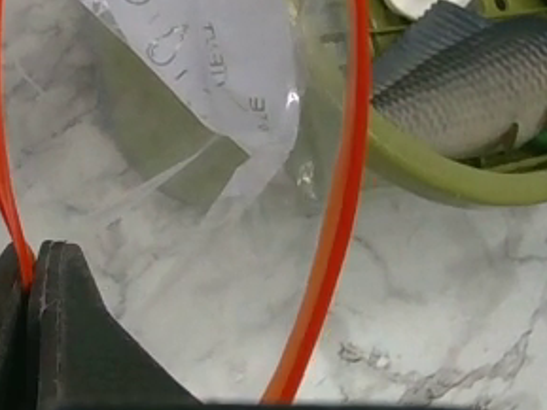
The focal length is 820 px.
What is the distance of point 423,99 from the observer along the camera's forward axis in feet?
1.316

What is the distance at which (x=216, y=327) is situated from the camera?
376mm

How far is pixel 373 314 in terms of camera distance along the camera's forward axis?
0.424m

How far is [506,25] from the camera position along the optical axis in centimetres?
42.8

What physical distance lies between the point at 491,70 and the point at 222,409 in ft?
1.295

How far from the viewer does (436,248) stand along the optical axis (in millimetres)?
452

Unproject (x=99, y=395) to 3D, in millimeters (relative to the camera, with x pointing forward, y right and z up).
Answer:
(80, -17, -19)

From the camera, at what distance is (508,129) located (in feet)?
1.377

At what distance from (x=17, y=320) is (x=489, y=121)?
1.108 feet

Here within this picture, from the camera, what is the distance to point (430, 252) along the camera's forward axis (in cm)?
44.9

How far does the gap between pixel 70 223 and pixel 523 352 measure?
253 mm

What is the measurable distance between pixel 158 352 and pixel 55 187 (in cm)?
8.4

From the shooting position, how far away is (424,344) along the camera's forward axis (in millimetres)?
437

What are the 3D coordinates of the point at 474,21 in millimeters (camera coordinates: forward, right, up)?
(421, 93, 89)

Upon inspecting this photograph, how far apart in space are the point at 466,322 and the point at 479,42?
0.464ft

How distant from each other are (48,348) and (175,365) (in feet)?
0.897

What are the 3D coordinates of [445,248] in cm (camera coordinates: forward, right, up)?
(45.6, 8.5, -2.2)

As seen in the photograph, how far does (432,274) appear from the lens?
0.447 metres
